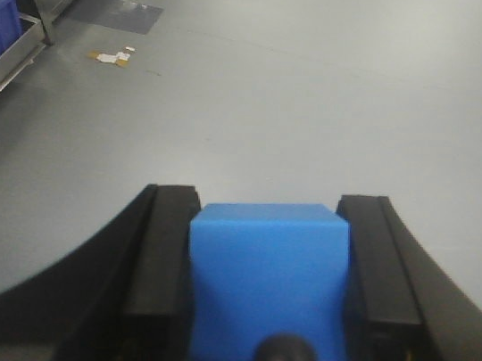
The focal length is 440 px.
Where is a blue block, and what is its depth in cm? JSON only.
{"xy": [268, 276], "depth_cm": 9.5}
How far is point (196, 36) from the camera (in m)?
1.57
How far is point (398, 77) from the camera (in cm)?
146.1
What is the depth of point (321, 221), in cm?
9.6
